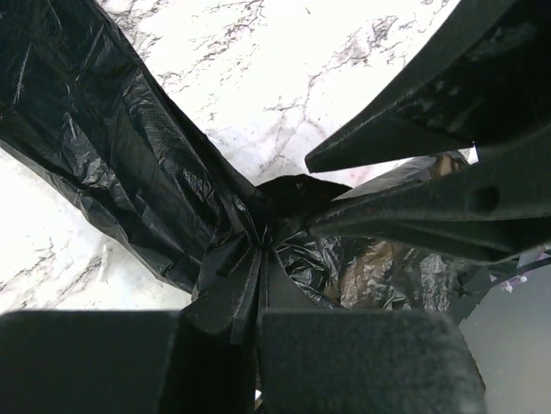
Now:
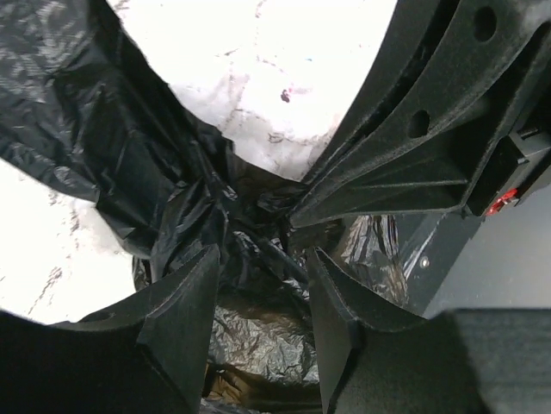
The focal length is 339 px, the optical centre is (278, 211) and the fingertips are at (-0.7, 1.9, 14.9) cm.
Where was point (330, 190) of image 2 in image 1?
[360, 219]
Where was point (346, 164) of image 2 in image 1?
[386, 202]
